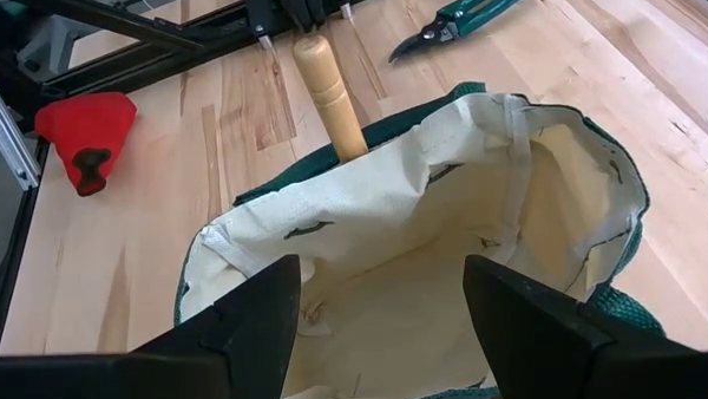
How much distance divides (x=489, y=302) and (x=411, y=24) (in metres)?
0.42

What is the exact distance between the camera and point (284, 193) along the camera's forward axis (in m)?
0.19

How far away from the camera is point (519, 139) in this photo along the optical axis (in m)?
0.18

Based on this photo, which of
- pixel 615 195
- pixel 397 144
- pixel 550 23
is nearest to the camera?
pixel 615 195

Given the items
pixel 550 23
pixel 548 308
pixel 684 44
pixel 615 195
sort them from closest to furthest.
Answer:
pixel 548 308
pixel 615 195
pixel 684 44
pixel 550 23

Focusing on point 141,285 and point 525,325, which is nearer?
point 525,325

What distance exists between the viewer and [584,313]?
7.0 centimetres

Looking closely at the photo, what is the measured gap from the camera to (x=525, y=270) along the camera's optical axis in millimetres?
247

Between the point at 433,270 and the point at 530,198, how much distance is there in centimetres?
9.4

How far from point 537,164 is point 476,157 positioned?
3.1cm

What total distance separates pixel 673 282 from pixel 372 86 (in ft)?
0.99

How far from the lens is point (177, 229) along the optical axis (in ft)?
1.21

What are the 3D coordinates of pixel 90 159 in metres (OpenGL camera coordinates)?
(-0.267, 0.040, -0.383)

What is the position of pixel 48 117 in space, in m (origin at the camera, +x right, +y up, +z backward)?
(-0.336, 0.090, -0.417)

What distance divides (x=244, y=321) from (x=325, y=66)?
0.13m

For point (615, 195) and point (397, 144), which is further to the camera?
point (397, 144)

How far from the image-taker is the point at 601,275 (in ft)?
0.42

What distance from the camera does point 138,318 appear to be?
0.33 metres

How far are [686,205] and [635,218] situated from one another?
0.641 ft

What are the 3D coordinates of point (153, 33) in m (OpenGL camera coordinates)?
(-0.239, 0.198, -0.455)

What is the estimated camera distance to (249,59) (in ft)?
1.57

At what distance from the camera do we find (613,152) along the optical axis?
0.490ft

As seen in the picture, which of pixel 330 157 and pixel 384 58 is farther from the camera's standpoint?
pixel 384 58
